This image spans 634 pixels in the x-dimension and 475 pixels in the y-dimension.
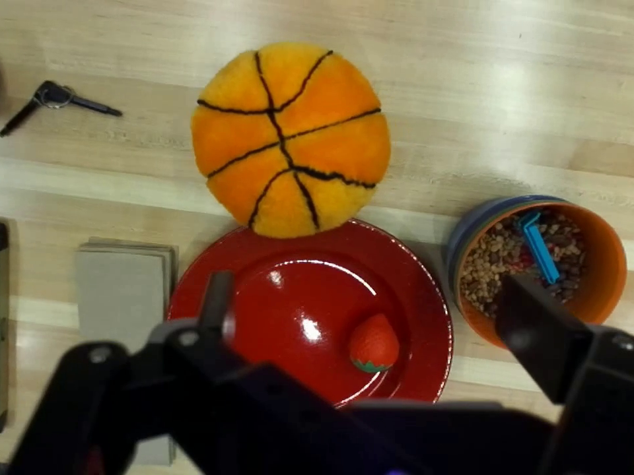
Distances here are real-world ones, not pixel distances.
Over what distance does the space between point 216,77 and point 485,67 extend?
21.2 centimetres

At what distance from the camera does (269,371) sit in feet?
0.311

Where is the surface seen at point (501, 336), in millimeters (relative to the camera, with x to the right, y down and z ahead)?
(60, 32, 164)

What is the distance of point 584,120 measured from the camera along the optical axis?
0.406 metres

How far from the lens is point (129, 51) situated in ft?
1.227

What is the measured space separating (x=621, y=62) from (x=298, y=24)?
25.1cm

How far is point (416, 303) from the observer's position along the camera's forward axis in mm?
426

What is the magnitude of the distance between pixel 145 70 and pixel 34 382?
1.052ft

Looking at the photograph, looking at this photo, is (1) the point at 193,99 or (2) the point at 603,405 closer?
(2) the point at 603,405

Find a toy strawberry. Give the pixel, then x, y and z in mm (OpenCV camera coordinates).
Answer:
(374,344), at (49, 92, 420)

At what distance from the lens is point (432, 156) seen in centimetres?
40.9

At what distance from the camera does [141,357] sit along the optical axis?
111mm

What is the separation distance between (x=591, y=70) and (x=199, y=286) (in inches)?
14.08

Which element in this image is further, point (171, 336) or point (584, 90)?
point (584, 90)

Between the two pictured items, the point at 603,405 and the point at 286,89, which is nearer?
the point at 603,405

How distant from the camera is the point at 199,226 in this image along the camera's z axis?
1.367 ft

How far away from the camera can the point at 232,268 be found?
1.344 feet

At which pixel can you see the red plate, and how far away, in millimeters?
(279, 297), 433 millimeters

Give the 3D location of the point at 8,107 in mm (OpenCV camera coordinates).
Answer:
(-254, -107, 382)
